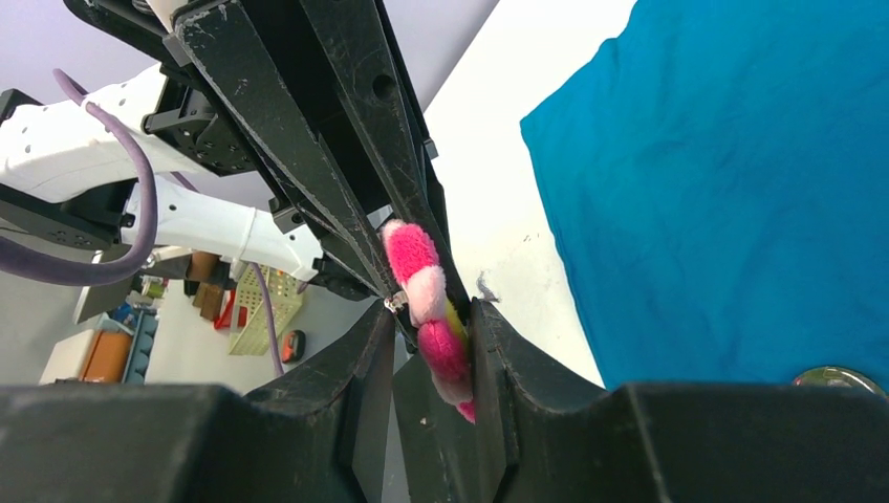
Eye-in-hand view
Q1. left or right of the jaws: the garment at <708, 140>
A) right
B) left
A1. A

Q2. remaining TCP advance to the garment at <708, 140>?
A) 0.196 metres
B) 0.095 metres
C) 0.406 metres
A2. A

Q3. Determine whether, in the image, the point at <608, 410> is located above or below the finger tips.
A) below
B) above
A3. A

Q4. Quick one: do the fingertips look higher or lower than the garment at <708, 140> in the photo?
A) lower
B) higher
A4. A

